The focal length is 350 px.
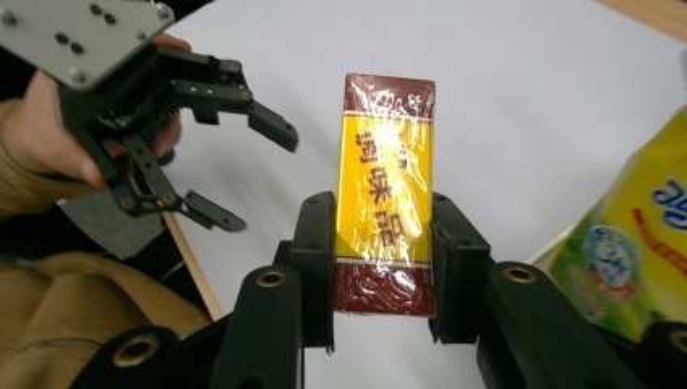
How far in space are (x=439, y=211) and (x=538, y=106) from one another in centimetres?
31.6

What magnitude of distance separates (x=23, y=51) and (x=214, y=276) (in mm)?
229

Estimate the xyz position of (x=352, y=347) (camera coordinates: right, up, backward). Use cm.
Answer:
(0.8, -12.3, -28.2)

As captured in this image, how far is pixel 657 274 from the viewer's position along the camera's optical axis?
16.4 centimetres

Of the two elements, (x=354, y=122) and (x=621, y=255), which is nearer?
(x=354, y=122)

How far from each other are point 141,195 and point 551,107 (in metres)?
0.359

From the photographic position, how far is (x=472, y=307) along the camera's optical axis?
7.7 cm

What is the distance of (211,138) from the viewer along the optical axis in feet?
1.332

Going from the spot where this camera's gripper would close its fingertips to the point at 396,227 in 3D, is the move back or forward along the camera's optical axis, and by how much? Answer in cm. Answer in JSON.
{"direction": "back", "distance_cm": 2.2}

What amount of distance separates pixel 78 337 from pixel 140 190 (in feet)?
0.641

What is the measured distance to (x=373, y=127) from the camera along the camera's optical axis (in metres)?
0.096

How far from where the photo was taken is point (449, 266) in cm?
7.5

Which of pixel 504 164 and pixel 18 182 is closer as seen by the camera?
pixel 18 182

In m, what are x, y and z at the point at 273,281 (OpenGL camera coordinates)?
(-0.014, -0.017, -0.070)

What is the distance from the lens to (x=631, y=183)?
6.79 inches

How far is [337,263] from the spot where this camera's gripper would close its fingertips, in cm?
2.8

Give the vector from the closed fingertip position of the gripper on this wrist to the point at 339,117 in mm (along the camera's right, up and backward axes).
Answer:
(-13, 90, -272)

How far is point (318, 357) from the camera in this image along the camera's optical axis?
0.931ft

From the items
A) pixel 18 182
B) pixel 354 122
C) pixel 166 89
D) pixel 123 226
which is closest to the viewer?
pixel 354 122

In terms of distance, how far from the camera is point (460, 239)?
0.251ft

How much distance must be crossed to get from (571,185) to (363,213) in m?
0.287

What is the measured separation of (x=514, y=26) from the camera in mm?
393

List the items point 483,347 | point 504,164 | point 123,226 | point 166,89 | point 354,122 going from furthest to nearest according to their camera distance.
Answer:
point 123,226, point 504,164, point 166,89, point 354,122, point 483,347

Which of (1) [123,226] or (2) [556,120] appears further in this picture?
(1) [123,226]

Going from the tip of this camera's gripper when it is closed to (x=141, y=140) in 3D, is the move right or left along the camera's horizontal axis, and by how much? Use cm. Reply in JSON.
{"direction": "left", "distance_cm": 13.1}

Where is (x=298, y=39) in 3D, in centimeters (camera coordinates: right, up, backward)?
(-5.6, 19.8, -45.0)

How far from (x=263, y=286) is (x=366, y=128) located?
5.1 centimetres
